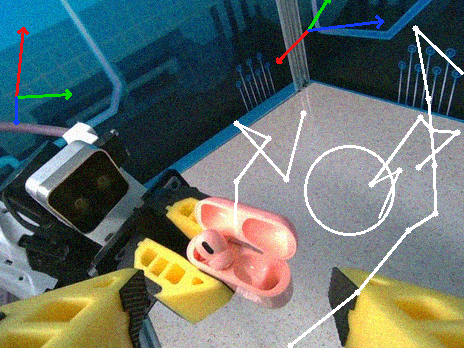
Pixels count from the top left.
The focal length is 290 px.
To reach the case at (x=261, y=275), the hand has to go right.
